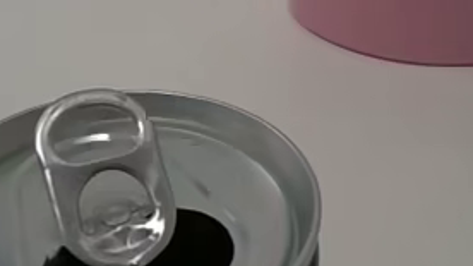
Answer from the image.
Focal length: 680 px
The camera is 16 cm above the table.
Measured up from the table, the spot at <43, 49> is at 0 cm.
